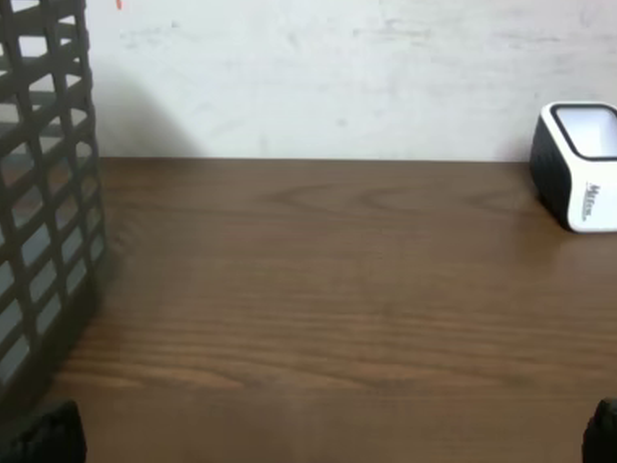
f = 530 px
the spot at pixel (358, 91) vs the spot at pixel (237, 280) farther: the spot at pixel (358, 91)
3D dist the spot at pixel (264, 88) to the spot at pixel (358, 91): 104 mm
point-to-point distance the spot at pixel (423, 7)–the spot at pixel (237, 280): 342 mm
the spot at pixel (54, 444) depth from viewpoint: 90 mm
the spot at pixel (112, 26) depth from viewpoint: 560 mm
the spot at pixel (423, 7) z distance from camera: 537 mm
the spot at pixel (264, 88) depth (from camera): 588 mm
